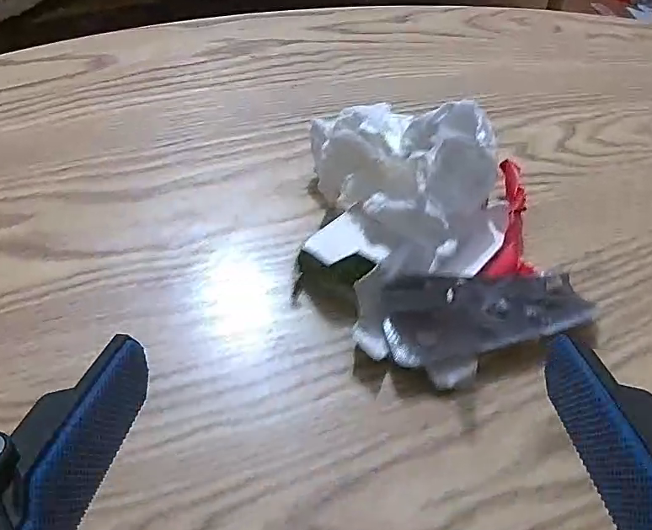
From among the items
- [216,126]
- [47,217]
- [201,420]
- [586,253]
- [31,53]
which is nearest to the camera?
[201,420]

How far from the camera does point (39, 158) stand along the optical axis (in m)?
0.266

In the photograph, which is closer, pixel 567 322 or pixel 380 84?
pixel 567 322

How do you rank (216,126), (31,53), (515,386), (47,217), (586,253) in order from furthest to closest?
1. (31,53)
2. (216,126)
3. (586,253)
4. (47,217)
5. (515,386)

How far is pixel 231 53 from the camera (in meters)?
0.348

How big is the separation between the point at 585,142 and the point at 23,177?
370mm

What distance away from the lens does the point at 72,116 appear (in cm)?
29.1

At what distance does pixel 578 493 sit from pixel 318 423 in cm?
11.4

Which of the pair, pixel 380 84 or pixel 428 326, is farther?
pixel 380 84

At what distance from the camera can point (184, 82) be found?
32.2 centimetres

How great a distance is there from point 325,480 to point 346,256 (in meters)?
0.093

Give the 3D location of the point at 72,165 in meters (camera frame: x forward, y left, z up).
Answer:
(0.266, 0.145, 0.053)

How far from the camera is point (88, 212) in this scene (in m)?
0.248

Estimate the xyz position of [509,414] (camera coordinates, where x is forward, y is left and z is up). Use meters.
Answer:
(0.208, -0.078, -0.067)

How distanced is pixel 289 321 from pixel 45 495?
0.161 meters

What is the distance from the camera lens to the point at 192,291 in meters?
0.229

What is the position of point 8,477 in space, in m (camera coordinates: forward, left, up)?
(0.067, 0.051, -0.036)

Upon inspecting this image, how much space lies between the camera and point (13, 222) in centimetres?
23.7

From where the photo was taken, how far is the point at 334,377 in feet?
0.696

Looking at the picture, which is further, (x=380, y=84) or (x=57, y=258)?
(x=380, y=84)

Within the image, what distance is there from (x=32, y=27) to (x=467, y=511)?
0.838m

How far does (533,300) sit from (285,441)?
0.124m

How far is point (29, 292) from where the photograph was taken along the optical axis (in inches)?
8.49
